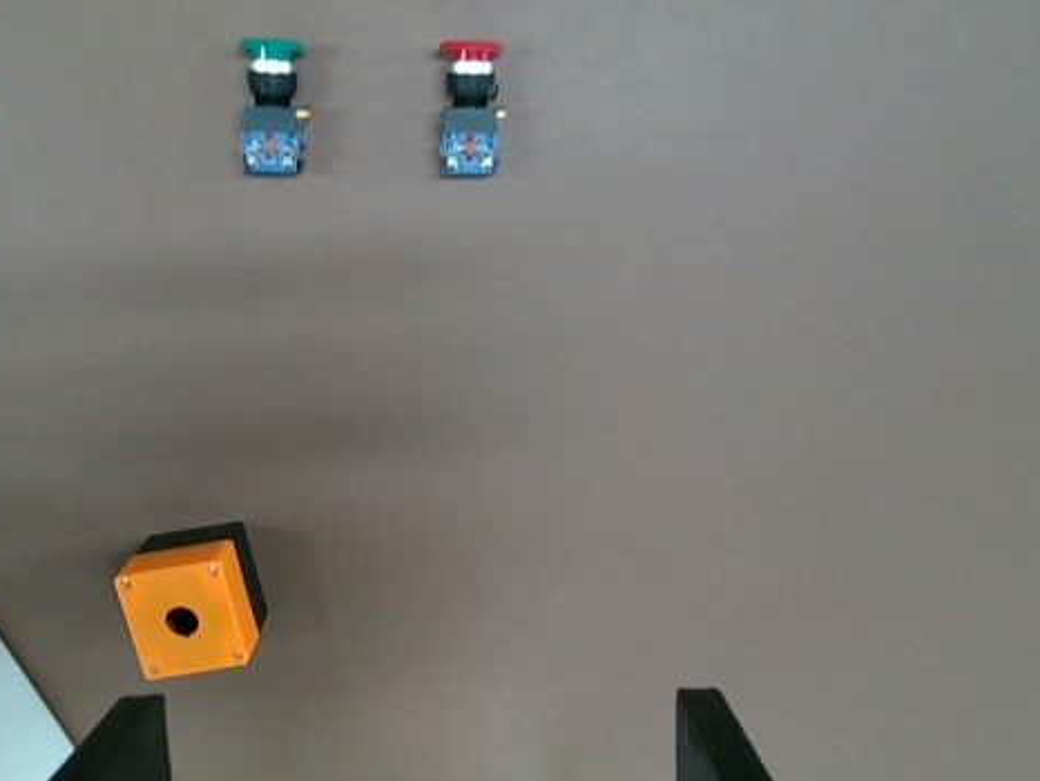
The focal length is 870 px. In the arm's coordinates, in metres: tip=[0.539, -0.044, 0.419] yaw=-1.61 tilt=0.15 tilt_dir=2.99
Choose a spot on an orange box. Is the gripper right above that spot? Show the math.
Orange box: pixel (190, 590)
Going straight down, the gripper lands at: (467, 316)
Gap right in the picture ≈ -0.182 m
Gap up in the picture ≈ -0.168 m
Picture right, in the arm's axes = (cos(yaw), sin(yaw)) = (cos(-1.61), sin(-1.61)) = (-0.039, -0.999)
Picture up, in the arm's axes = (-sin(yaw), cos(yaw)) = (0.999, -0.039)
Move = gap right × picture right + gap up × picture up = -0.182 × (-0.039, -0.999) + (-0.168) × (0.999, -0.039) = (-0.161, 0.188) m
Goal = tip + move = (0.539, -0.044) + (-0.161, 0.188) = (0.378, 0.144) m
Distance to move = √((-0.161)² + 0.188²) = 0.248 m
Lined up (within 0.02 m)? 0.248 ≥ 0.02, so no
